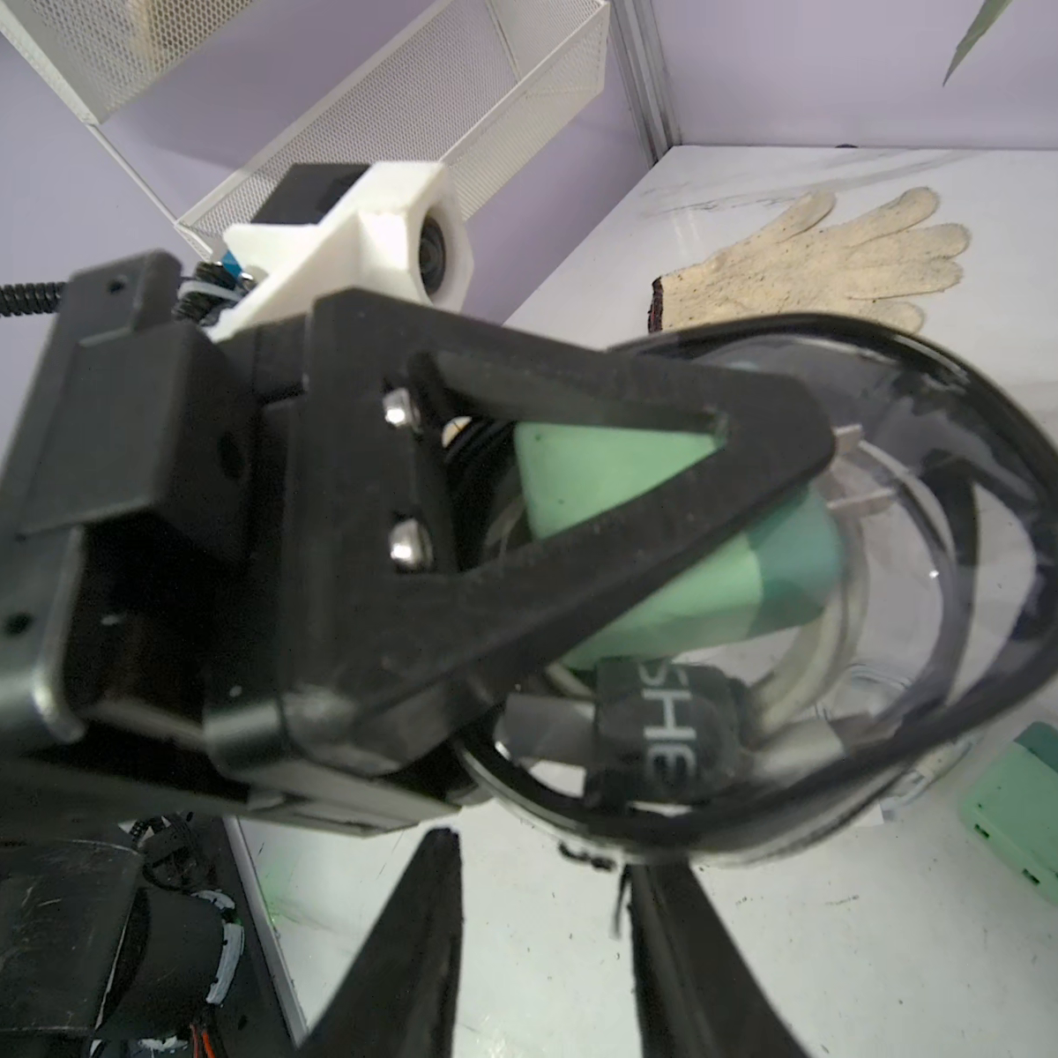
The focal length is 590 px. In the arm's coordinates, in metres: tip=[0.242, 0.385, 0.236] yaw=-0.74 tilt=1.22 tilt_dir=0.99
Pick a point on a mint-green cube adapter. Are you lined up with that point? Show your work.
Mint-green cube adapter: at (1051, 809)
Going straight down, the gripper lands at: (541, 855)
Error right in the picture ≈ 0.120 m
Error up in the picture ≈ 0.046 m
Picture right, in the arm's axes = (cos(yaw), sin(yaw)) = (cos(-0.74), sin(-0.74)) = (0.738, -0.674)
Picture up, in the arm's axes = (-sin(yaw), cos(yaw)) = (0.674, 0.738)
Move = error right × picture right + error up × picture up = 0.120 × (0.738, -0.674) + 0.046 × (0.674, 0.738) = (0.120, -0.047) m
Goal = tip + move = (0.242, 0.385) + (0.120, -0.047) = (0.362, 0.338) m
Distance to move = √(0.120² + (-0.047)²) = 0.129 m
Lined up (within 0.02 m)? 0.129 ≥ 0.02, so no
